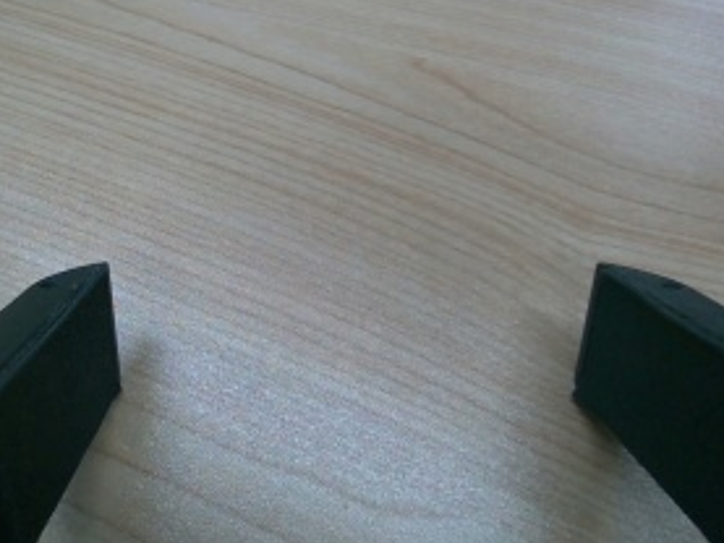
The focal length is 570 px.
Prompt: Depth reading at the spot at (32, 236)?
[A] 11 centimetres
[B] 22 centimetres
Response: A

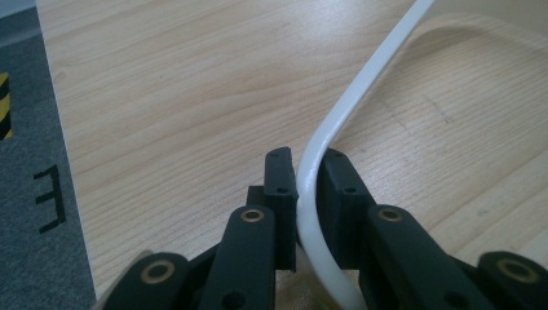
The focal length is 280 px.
Prompt: Depth reading at the spot at (251, 138)?
[A] 24 centimetres
[B] 14 centimetres
Response: B

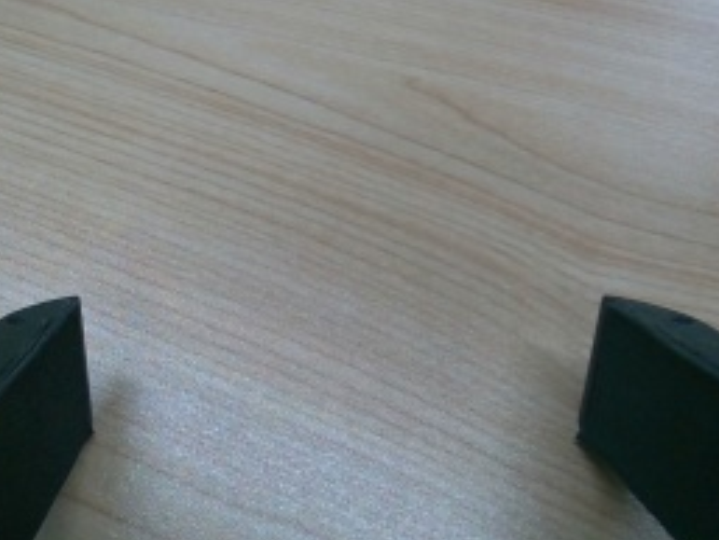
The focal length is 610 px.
Prompt: Depth reading at the spot at (205, 43)?
[A] 9 centimetres
[B] 14 centimetres
[C] 23 centimetres
[D] 37 centimetres
Response: B

